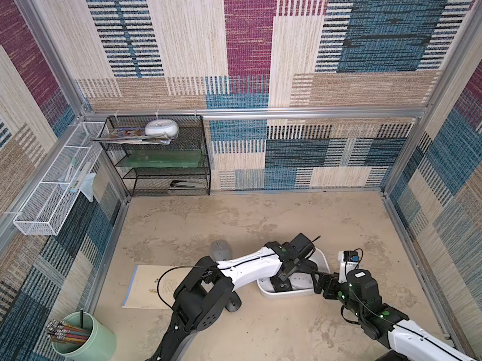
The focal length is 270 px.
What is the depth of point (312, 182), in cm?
124.4
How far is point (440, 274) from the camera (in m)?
0.945
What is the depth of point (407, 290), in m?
0.933
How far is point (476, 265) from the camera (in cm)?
79.6
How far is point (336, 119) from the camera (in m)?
1.008
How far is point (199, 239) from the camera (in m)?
1.075
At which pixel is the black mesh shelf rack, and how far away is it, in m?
(158, 155), 1.090 m
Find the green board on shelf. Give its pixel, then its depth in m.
(161, 159), 0.986 m
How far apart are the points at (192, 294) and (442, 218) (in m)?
0.877
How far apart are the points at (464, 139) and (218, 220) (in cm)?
86.5
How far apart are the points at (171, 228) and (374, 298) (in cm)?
77.9
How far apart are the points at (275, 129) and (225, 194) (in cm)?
37.7
